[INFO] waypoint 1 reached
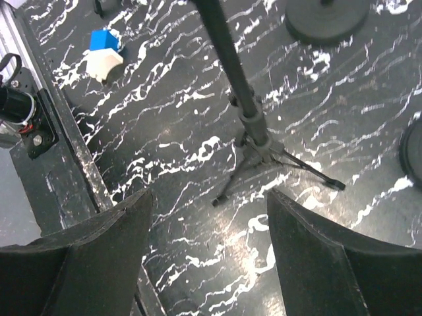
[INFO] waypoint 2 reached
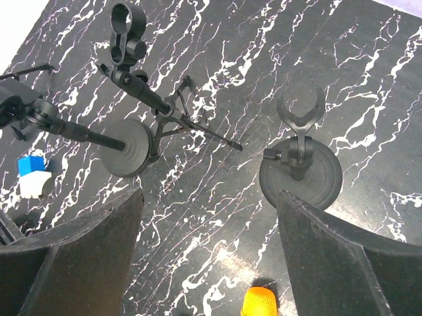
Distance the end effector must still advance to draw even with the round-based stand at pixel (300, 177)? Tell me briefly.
Looks like 13.4 centimeters.

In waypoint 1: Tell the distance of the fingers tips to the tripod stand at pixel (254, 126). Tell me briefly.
It's 9.6 centimeters.

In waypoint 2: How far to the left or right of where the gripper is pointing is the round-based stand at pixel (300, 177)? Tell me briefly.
Best guess: 12.5 centimeters right.

